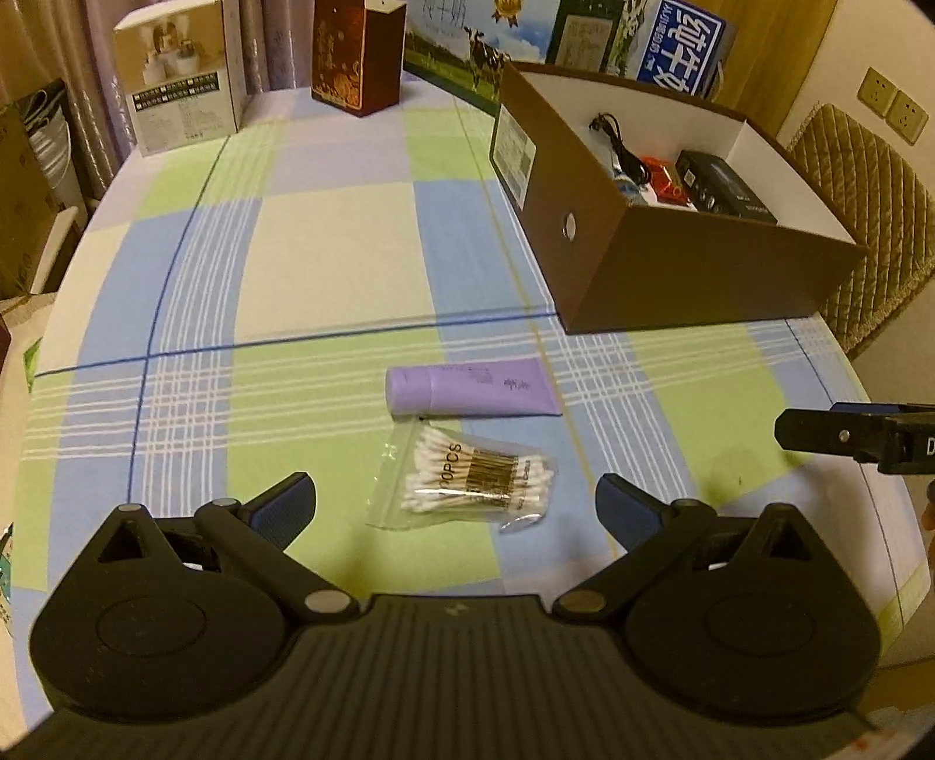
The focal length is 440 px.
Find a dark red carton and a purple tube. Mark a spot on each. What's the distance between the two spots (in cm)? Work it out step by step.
Dark red carton: at (356, 56), depth ≈ 39.1 cm
Purple tube: at (470, 390), depth ≈ 26.1 cm
Gap across the image ≈ 38.8 cm
Depth gap = 39.1 - 26.1 = 13.0 cm
Distance = √(gap across the image² + depth gap²) = √(38.8² + 13.0²) = 40.9 cm
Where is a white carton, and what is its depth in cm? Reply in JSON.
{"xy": [177, 76], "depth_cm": 32.7}
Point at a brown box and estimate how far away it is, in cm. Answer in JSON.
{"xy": [690, 274], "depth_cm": 27.4}
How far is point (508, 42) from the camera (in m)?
0.40
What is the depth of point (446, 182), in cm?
40.1
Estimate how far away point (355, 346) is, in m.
0.29
